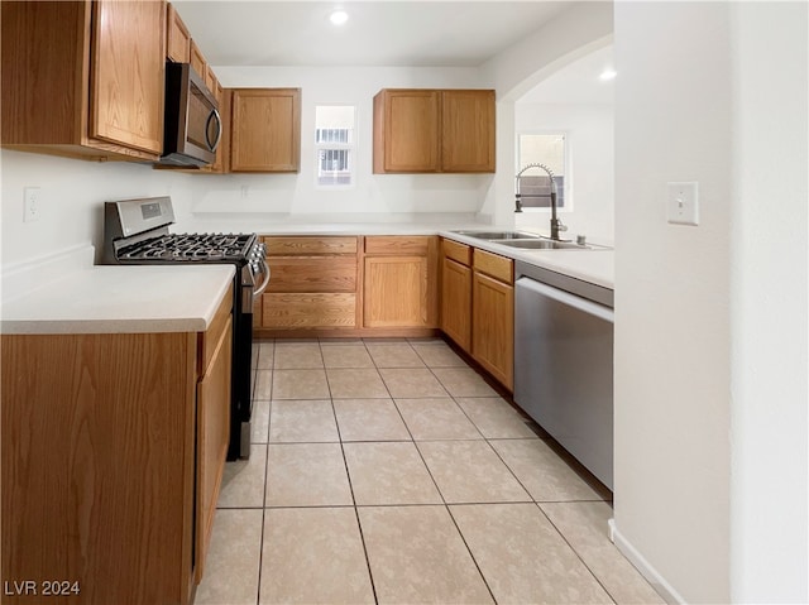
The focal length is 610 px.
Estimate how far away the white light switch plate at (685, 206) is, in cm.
151.0
